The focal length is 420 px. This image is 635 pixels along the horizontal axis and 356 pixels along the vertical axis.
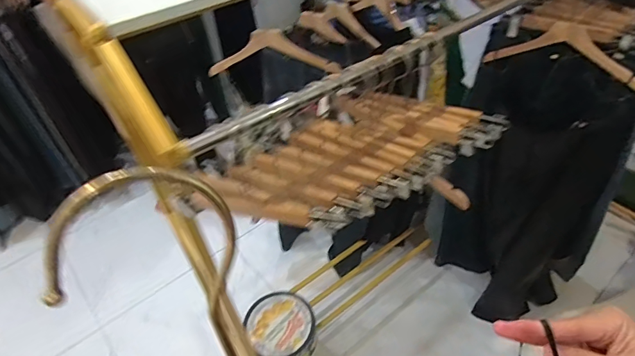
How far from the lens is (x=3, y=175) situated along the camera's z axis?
173.8cm

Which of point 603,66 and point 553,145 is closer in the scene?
point 603,66

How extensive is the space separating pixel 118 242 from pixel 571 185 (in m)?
1.807

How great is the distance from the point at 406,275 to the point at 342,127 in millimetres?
1087

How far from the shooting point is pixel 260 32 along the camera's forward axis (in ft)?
3.556

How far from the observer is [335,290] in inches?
61.12

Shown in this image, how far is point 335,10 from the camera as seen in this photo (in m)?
1.160

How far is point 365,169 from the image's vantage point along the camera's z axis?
26.80 inches

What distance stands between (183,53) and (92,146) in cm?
65.1

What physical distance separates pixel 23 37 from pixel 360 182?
159.7 centimetres

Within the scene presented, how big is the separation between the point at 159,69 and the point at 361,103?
3.673ft

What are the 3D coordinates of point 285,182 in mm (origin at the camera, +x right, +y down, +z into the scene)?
(-52, 8, 675)

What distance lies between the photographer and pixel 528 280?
4.988 ft

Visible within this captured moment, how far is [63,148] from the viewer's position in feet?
5.962

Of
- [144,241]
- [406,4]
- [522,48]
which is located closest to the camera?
[522,48]

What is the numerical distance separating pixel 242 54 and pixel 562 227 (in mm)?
1144

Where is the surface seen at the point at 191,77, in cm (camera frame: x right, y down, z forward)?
(-51.5, -41.3, 171.9)

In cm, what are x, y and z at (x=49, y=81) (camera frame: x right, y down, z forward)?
(-109.4, -39.3, 171.3)

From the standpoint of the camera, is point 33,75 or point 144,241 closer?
point 33,75

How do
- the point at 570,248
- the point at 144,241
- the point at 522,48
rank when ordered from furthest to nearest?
the point at 144,241
the point at 570,248
the point at 522,48

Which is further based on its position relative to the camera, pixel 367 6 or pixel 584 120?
pixel 367 6

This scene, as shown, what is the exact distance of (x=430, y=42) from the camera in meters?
0.692

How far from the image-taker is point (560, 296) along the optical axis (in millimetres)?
1521
